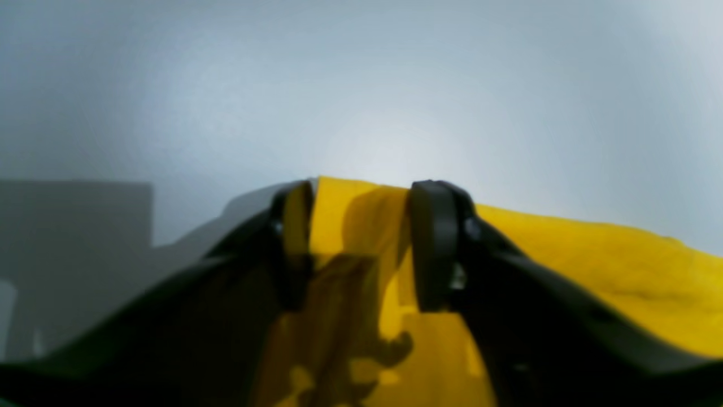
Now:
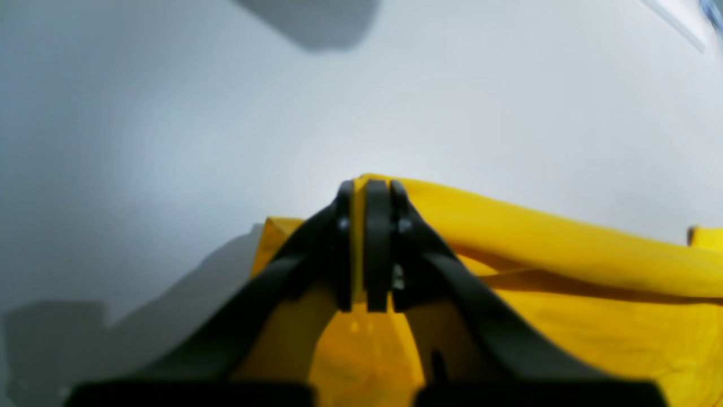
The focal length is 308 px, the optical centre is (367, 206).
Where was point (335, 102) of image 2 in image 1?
[474, 40]
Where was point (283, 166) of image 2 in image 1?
[374, 137]
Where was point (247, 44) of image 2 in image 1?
out of view
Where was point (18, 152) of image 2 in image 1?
out of view
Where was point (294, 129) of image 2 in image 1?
[401, 76]
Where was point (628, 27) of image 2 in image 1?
out of view
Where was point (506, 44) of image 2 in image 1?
out of view
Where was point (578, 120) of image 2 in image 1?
out of view
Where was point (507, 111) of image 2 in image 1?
[711, 105]
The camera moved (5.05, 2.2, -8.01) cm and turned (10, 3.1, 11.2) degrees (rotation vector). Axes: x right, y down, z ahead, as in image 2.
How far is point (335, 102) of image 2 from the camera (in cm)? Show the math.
Same point in image 1: (474, 40)
Lens distortion: small
With the camera's turn undone = (474, 40) rotated by (-10, -3.1, -11.2) degrees = (422, 91)
Shift in x = 422 − 335 = 87 px
Pixels from centre = 422 − 367 = 55 px
Depth = (focal length × move right − pixels from centre × move ahead) / shift = (308 × 5.05 − 55 × (-8.01)) / 87 = (1555.4 − (-440.55)) / 87 = 1995.95 / 87 = 22.9 cm
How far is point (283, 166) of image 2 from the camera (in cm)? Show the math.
Same point in image 1: (374, 137)
Lens distortion: small
With the camera's turn undone = (374, 137) rotated by (-10, -3.1, -11.2) degrees = (349, 193)
Shift in x = 349 − 283 = 66 px
Pixels from centre = 349 − 367 = -18 px
Depth = (focal length × move right − pixels from centre × move ahead) / shift = (308 × 5.05 − (-18) × (-8.01)) / 66 = (1555.4 − 144.18) / 66 = 1411.22 / 66 = 21.4 cm
